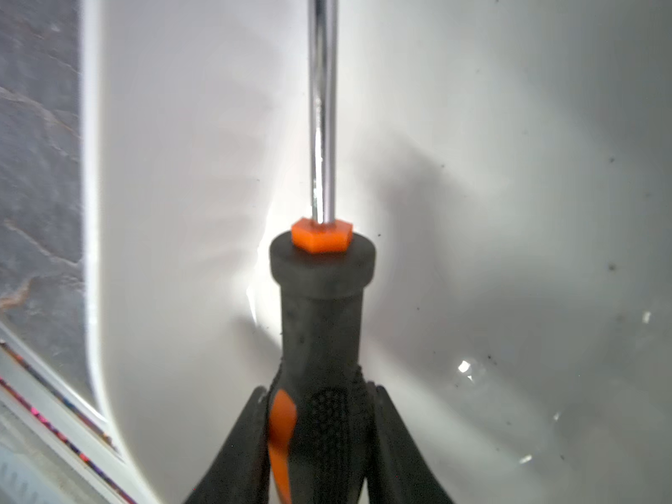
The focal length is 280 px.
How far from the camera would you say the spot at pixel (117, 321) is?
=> Approximately 7.7 cm.
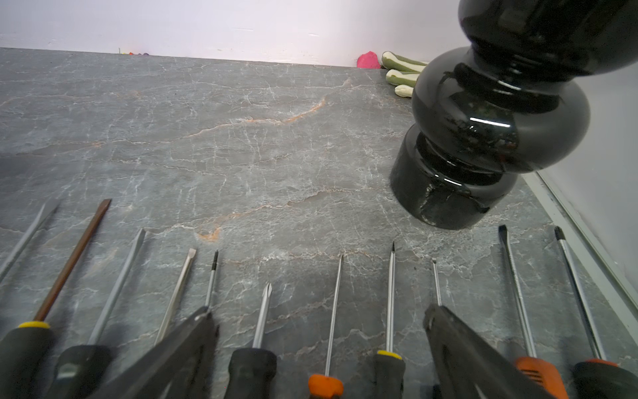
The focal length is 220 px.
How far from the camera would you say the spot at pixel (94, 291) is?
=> Approximately 15.4 cm.
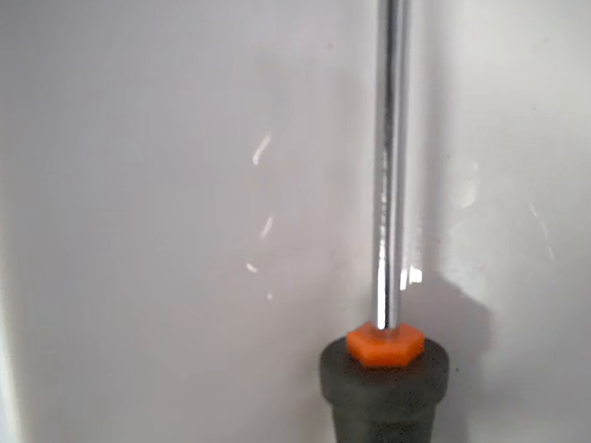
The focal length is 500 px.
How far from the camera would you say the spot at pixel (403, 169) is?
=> Approximately 9.7 cm.
